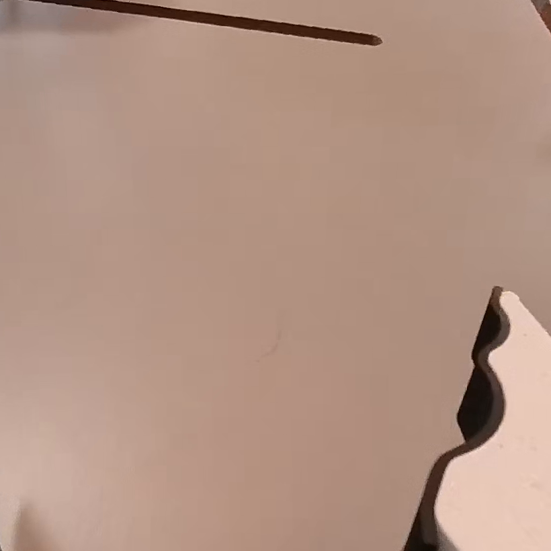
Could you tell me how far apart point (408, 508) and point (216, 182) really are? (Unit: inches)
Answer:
7.7 in
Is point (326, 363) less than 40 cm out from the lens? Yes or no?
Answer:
yes
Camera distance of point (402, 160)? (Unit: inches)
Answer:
14.1 in
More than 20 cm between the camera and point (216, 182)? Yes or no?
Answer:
yes
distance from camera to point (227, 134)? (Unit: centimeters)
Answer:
34.8 cm
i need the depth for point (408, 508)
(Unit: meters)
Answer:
0.204 m
